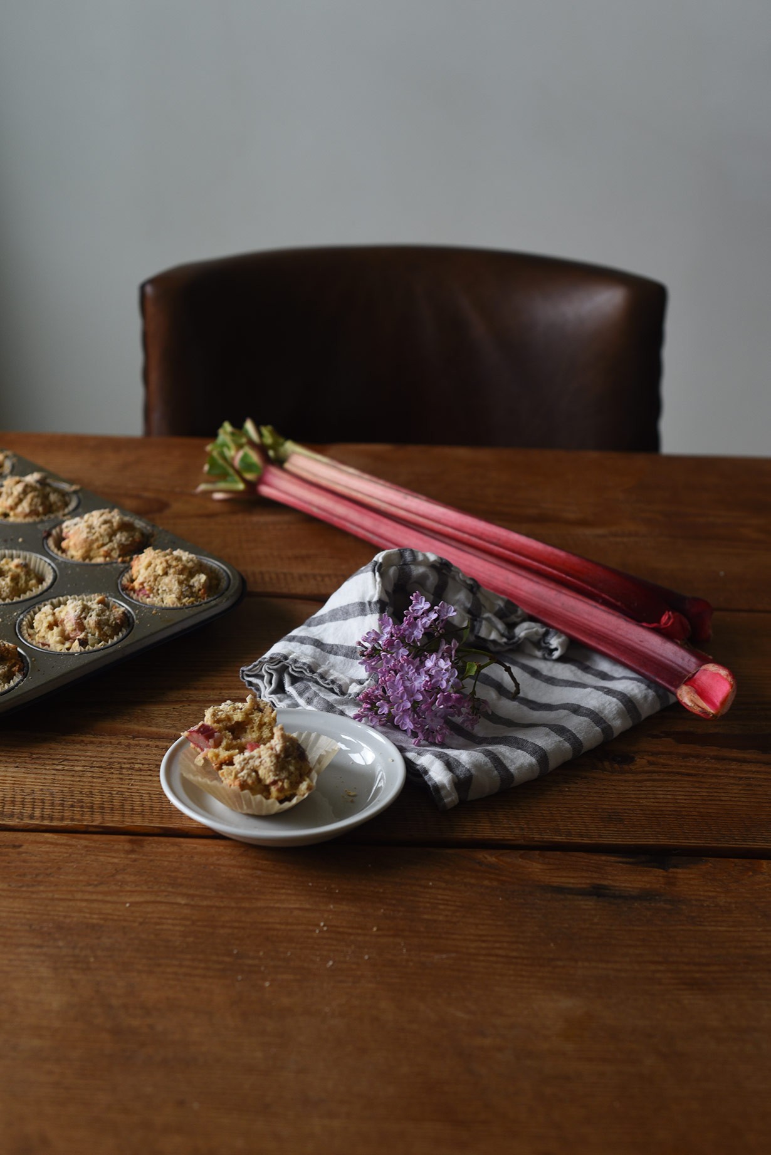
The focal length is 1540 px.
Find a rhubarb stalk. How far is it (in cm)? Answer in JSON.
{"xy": [481, 565], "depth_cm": 114.2}
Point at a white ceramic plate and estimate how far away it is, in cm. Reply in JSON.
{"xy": [323, 808], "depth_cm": 88.6}
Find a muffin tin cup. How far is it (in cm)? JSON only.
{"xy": [61, 601], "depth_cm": 105.9}
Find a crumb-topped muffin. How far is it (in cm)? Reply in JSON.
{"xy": [254, 757], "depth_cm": 87.3}
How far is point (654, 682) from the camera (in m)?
1.022
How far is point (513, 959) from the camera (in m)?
0.812
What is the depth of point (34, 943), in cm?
80.6
